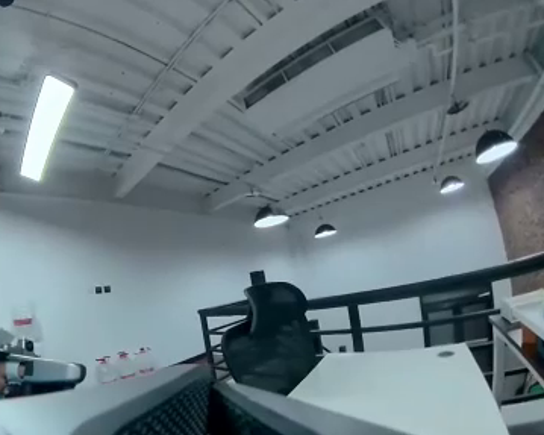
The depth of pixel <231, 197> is 408 cm.
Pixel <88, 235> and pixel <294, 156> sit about 321 cm from each other.
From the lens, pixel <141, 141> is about 261 cm away.
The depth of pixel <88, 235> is 238 cm.
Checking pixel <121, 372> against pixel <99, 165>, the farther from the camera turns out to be pixel <99, 165>.
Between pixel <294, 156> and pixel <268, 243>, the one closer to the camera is pixel <294, 156>.
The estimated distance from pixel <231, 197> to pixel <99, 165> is 224 cm.
